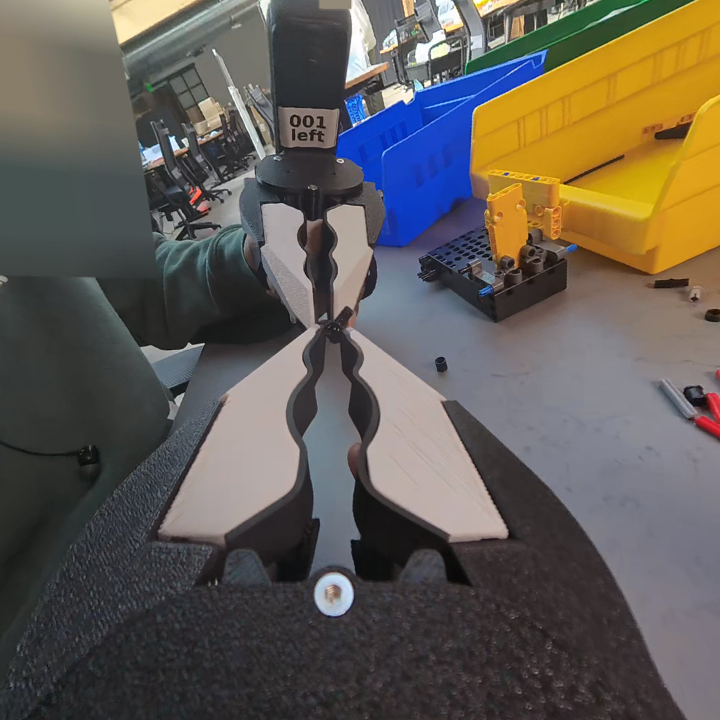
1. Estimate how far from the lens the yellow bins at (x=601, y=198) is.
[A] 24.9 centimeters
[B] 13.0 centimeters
A
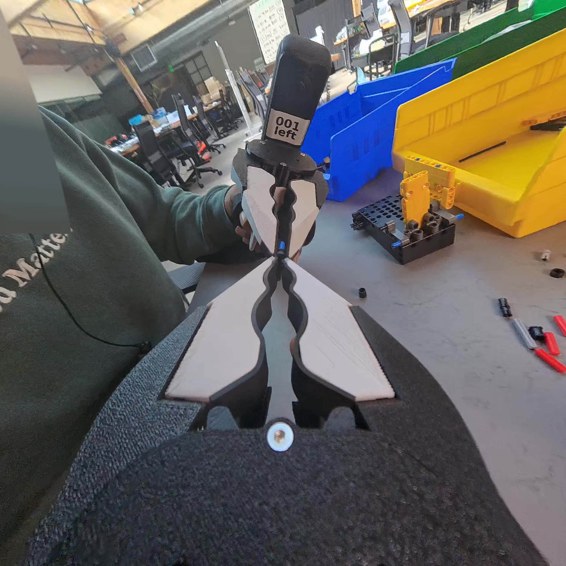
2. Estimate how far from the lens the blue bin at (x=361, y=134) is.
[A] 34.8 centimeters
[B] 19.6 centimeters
A
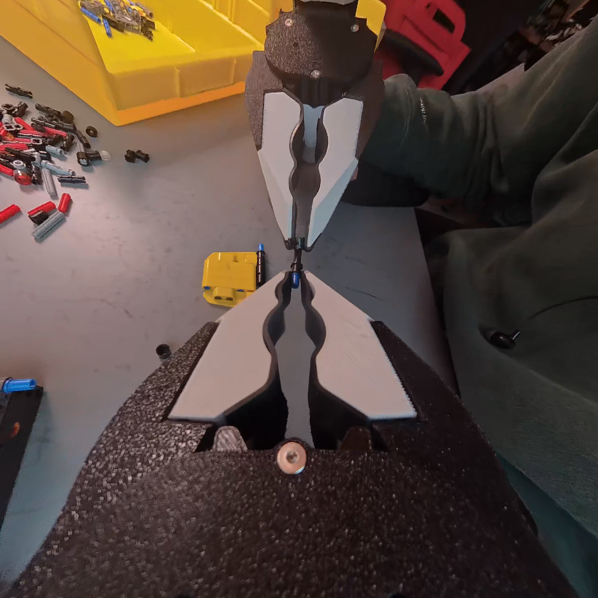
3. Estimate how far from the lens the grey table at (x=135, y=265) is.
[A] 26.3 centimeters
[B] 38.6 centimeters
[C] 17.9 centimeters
C
